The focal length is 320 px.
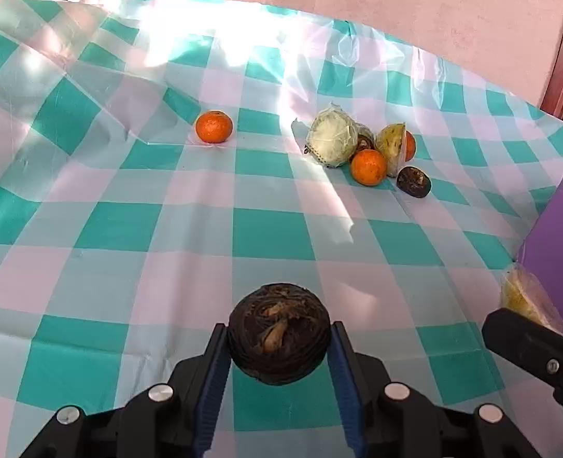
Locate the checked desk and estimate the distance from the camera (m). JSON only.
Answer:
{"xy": [127, 235], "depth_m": 0.206}

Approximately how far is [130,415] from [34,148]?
25.2 cm

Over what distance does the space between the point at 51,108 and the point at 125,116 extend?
8.8cm

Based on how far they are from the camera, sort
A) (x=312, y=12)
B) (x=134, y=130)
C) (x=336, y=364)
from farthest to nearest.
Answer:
(x=312, y=12)
(x=134, y=130)
(x=336, y=364)

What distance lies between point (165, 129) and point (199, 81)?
0.112 meters

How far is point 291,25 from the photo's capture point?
1.343 ft

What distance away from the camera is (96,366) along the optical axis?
0.127 meters

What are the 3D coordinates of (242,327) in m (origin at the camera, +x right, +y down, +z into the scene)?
(-0.014, 0.035, 0.110)

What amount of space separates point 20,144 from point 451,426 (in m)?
0.314

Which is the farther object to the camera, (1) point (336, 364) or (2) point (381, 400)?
(1) point (336, 364)

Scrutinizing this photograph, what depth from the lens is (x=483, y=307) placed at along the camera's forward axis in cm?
20.7

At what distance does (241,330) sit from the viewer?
10.9 cm

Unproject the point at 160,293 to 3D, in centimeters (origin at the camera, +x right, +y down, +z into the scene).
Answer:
(-6.9, 3.6, 17.2)

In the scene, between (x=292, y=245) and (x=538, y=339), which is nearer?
(x=538, y=339)

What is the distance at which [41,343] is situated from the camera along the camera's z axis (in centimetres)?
12.7

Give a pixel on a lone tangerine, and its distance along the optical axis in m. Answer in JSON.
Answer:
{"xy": [213, 126], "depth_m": 0.327}

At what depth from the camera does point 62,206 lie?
0.713ft

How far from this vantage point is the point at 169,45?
0.385 meters

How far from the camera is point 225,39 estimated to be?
0.405 m
